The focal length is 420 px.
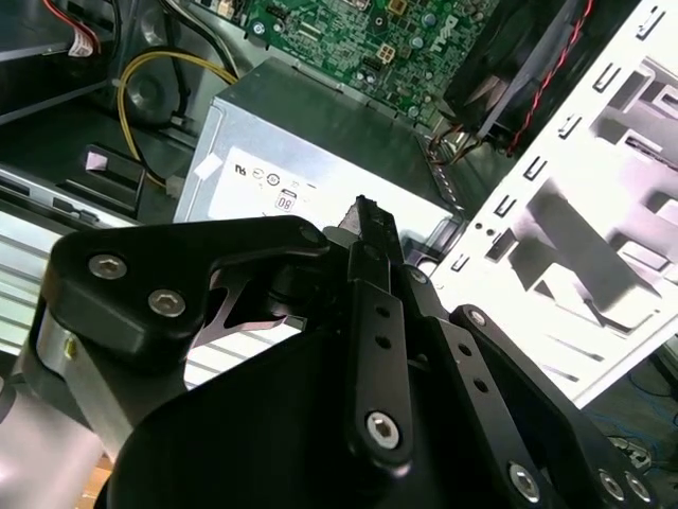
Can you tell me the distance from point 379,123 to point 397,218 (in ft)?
0.387

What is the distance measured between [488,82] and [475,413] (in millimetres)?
199

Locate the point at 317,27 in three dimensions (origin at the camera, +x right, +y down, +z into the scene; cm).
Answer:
(-1.5, -16.2, 30.2)

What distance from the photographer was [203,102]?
343 mm

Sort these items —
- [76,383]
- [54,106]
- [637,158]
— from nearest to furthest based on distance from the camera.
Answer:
[76,383] < [54,106] < [637,158]

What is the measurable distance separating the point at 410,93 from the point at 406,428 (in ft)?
0.981

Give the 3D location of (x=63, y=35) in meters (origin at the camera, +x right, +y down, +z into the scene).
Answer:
(-0.172, -0.135, 0.260)

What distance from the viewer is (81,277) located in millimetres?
72

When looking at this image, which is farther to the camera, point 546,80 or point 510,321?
point 510,321

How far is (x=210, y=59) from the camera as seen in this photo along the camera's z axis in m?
0.321

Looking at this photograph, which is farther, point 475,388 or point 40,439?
point 40,439

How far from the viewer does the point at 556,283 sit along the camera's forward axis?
0.393 metres

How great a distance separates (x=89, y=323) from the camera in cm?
7.2

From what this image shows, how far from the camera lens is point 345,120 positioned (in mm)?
273

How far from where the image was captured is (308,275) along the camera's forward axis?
113 mm

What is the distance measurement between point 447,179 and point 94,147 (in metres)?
0.202

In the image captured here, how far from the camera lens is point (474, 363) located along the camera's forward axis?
92 millimetres

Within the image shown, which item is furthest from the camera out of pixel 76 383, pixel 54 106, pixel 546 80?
pixel 54 106

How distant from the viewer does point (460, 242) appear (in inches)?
8.44

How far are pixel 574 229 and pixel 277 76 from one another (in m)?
0.259

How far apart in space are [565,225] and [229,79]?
0.292m

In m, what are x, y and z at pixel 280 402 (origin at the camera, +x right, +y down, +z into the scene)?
(-0.010, 0.026, 0.072)

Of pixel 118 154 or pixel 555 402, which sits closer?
pixel 555 402
